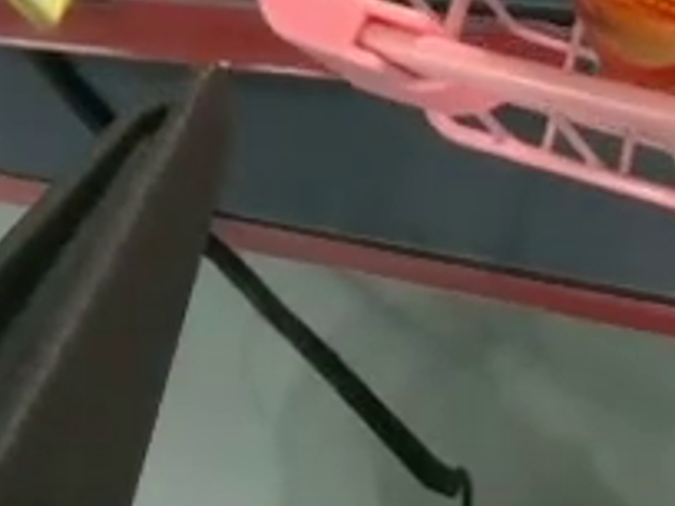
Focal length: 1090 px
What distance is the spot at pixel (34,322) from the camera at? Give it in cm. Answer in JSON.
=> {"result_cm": 9.1}
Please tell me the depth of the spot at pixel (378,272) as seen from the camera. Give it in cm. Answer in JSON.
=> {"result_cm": 95.2}
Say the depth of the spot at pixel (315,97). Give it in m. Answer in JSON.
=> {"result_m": 0.974}
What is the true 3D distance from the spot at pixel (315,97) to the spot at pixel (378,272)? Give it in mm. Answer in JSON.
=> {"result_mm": 165}
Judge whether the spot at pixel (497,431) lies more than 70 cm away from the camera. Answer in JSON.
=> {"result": true}
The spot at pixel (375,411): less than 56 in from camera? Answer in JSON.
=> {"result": true}
